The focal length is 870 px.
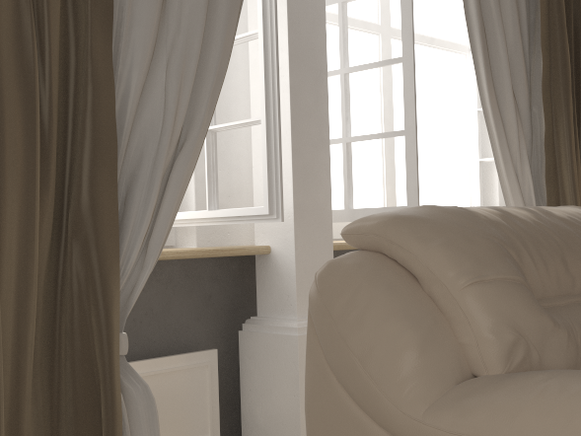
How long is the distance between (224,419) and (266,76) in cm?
132

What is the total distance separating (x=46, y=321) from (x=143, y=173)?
428 mm

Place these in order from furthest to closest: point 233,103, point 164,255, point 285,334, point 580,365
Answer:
point 233,103 → point 285,334 → point 164,255 → point 580,365

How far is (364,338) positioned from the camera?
1.83m

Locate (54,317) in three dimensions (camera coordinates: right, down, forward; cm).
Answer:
(-54, 23, 201)

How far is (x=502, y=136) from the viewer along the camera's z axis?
132 inches

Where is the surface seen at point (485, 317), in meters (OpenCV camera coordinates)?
(0.40, 0.20, 1.78)

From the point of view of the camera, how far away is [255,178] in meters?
3.17

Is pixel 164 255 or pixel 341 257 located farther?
pixel 164 255

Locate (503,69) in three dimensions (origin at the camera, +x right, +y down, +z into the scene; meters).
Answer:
(0.82, -0.57, 3.35)

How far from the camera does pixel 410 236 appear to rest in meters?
1.92

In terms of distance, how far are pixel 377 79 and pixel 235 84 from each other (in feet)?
3.45

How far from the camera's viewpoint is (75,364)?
1963 millimetres

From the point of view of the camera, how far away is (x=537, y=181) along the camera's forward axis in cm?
363

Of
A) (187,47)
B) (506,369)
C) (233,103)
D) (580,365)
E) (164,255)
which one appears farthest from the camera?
(233,103)

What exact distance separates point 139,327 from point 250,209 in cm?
61

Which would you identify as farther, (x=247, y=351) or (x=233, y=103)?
(x=233, y=103)

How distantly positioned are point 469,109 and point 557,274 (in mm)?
2765

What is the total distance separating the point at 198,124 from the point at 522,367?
40.4 inches

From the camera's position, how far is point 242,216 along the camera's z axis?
111 inches

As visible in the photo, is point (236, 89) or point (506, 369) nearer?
point (506, 369)

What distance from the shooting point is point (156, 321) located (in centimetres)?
305

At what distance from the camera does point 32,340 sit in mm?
1866
